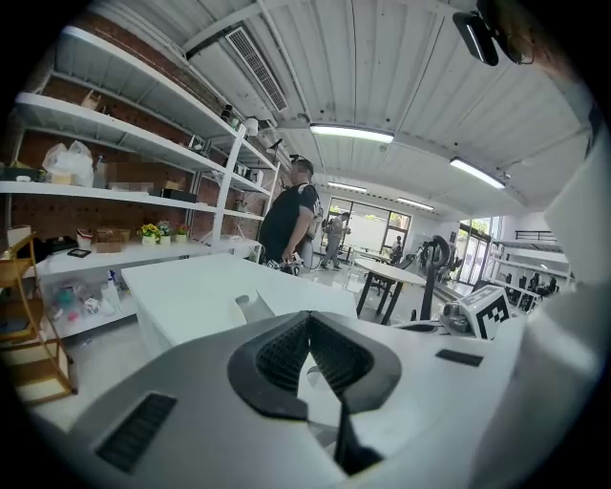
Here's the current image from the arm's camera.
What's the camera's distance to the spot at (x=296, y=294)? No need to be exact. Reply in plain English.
It's roughly 2 feet from the lens.
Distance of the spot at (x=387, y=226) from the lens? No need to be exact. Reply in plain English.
About 15 feet from the camera.
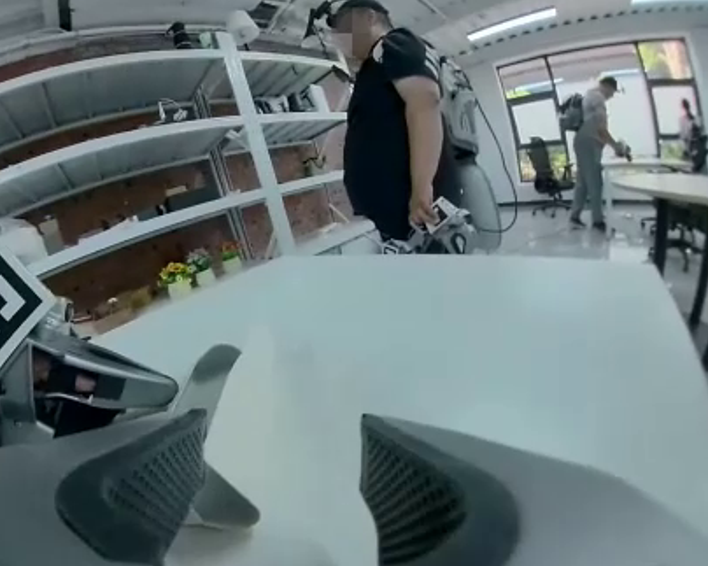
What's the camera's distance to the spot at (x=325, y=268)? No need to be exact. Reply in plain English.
It's roughly 2 feet from the lens.
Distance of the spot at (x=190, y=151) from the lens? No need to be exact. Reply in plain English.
About 4 feet from the camera.
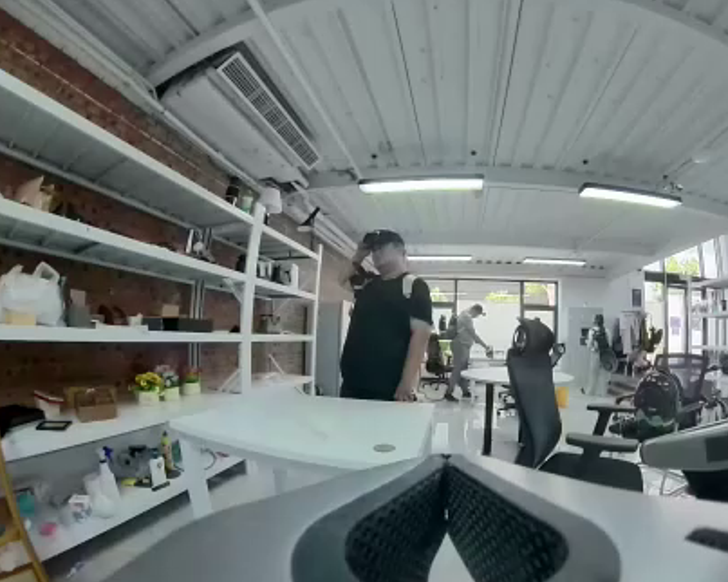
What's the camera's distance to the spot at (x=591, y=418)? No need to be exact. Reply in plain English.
It's roughly 8 feet from the lens.
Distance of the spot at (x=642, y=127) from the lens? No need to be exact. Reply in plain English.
About 5 feet from the camera.
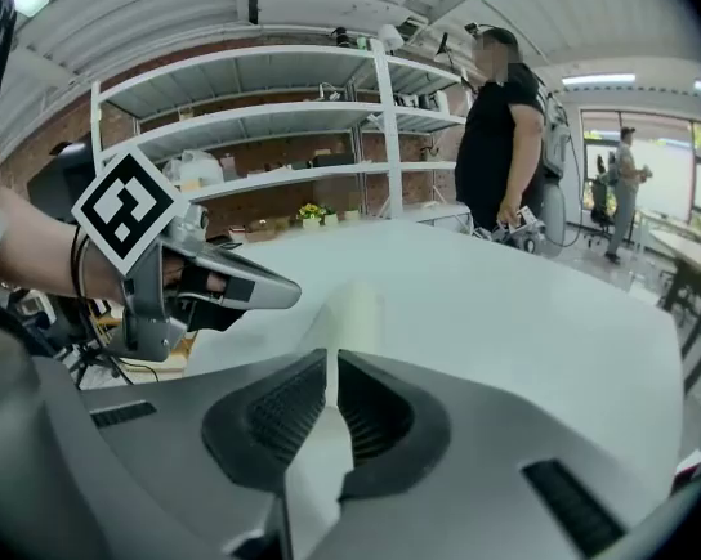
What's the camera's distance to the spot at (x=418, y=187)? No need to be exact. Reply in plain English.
It's roughly 7 feet from the lens.
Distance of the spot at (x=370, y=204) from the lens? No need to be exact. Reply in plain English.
About 6 feet from the camera.
